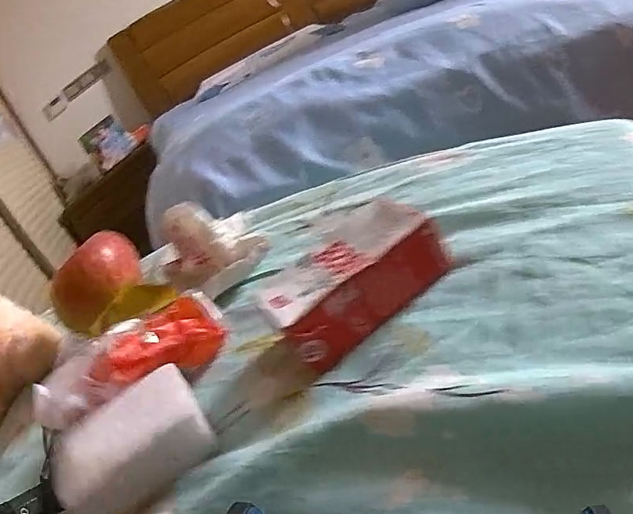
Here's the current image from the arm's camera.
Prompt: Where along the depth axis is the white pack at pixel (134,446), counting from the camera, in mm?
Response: 185 millimetres

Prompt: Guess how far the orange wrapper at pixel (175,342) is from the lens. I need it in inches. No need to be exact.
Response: 9 inches

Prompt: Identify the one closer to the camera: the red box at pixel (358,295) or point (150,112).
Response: the red box at pixel (358,295)

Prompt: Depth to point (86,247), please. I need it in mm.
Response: 368 millimetres

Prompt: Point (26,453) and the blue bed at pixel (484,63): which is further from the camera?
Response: the blue bed at pixel (484,63)

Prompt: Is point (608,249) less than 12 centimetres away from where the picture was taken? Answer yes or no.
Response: no

